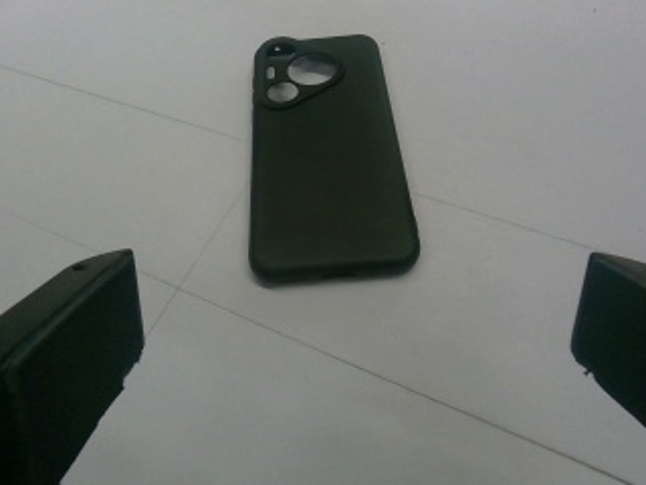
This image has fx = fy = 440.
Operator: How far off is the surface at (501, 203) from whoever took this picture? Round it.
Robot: Approx. 0.22 meters.
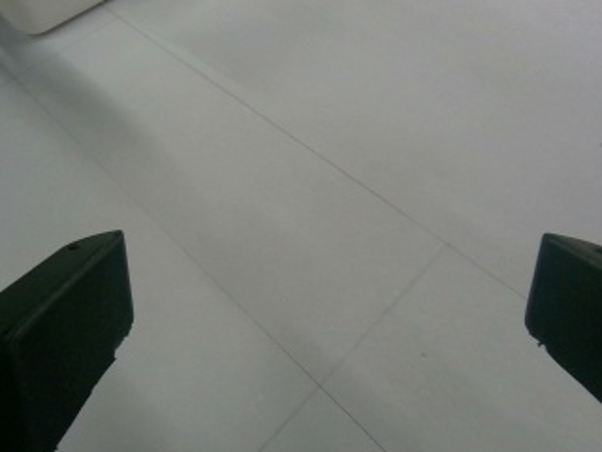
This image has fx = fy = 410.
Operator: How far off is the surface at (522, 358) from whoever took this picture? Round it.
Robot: Approx. 0.18 meters.
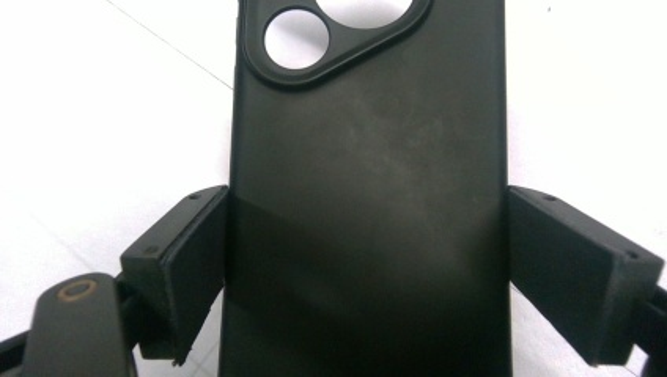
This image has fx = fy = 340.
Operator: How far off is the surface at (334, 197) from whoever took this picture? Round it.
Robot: Approx. 0.08 meters.
